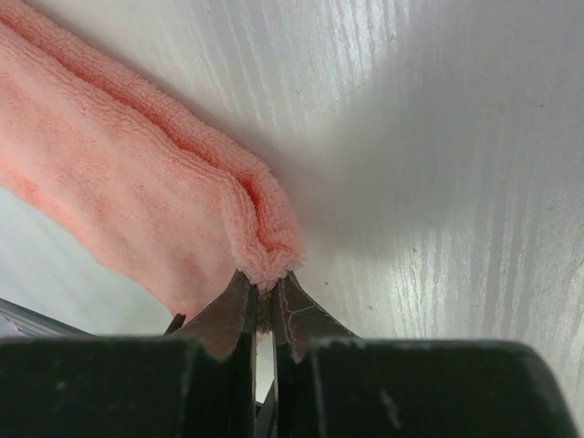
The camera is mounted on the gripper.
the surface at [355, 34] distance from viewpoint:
3.7 inches.
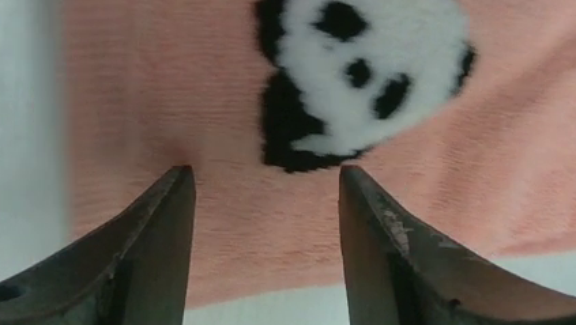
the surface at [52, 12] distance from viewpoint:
5.0 inches.
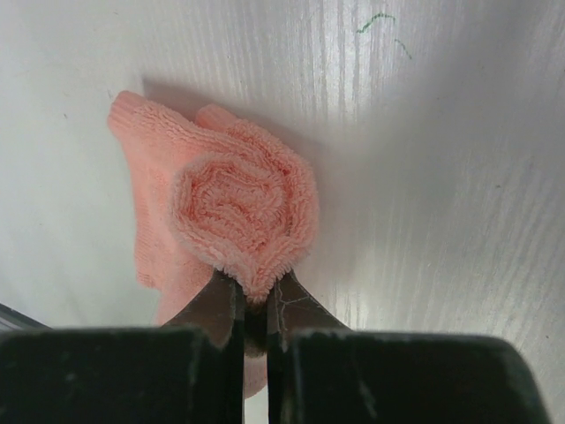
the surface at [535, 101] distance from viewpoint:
4.2 inches.
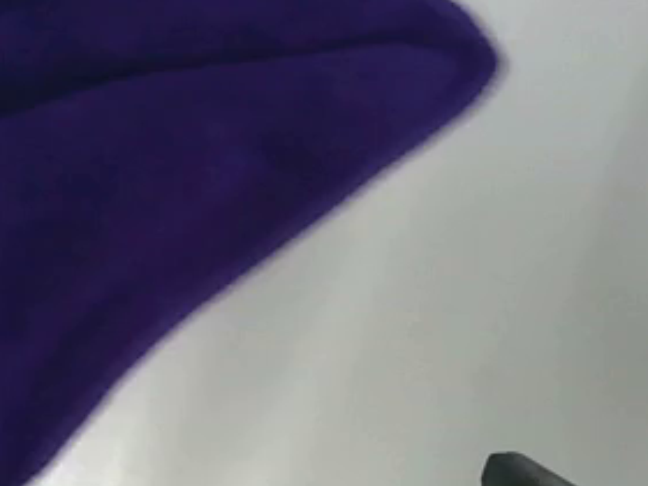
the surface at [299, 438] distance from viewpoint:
11.6 inches.
